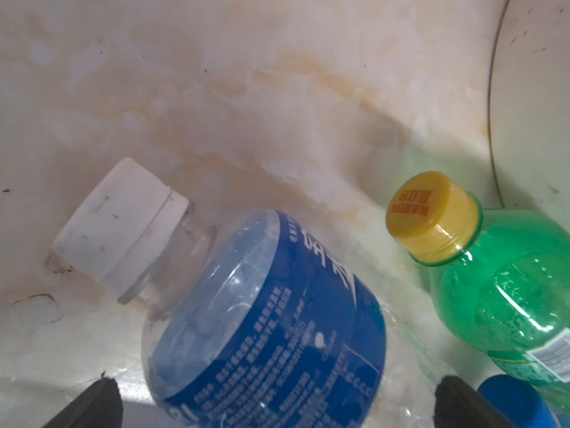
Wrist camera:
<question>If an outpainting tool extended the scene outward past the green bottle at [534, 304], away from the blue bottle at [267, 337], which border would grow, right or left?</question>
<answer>Right</answer>
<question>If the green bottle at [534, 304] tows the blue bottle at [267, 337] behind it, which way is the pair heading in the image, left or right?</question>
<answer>Right</answer>
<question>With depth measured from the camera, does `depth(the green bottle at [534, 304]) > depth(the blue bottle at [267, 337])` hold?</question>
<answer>Yes</answer>
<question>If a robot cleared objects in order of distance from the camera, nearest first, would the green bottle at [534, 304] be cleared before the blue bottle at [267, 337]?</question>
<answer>No</answer>
